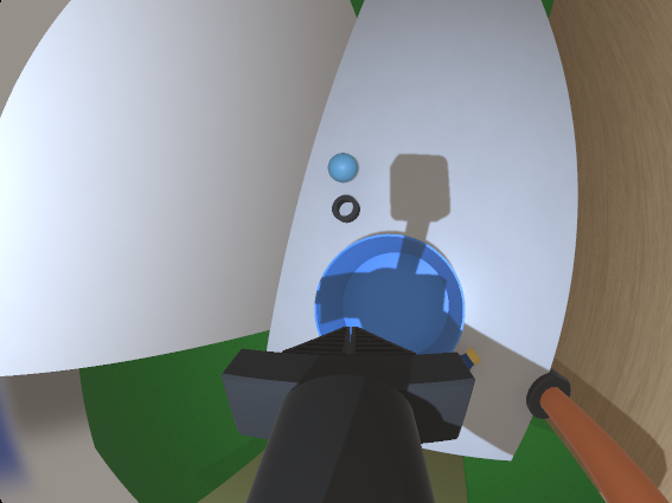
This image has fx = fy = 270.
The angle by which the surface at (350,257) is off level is 80°.
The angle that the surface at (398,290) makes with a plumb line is 90°.
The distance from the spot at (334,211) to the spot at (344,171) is 8 cm.
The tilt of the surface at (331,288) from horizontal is 80°.
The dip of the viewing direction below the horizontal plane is 69°.
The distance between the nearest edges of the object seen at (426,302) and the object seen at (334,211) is 7 cm.
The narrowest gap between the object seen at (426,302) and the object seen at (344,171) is 14 cm.
